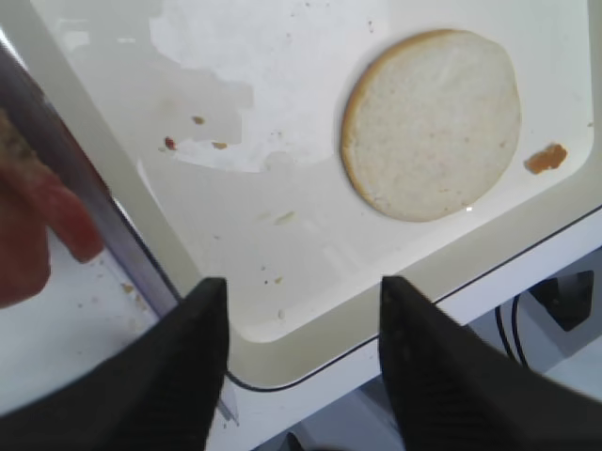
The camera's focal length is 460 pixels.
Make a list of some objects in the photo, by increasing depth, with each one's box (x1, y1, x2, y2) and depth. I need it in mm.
white plastic tray: [2, 0, 594, 385], 193 mm
round white flatbread: [341, 30, 521, 222], 219 mm
brown food crumb: [274, 211, 295, 226], 222 mm
brown food crumb: [525, 144, 567, 175], 262 mm

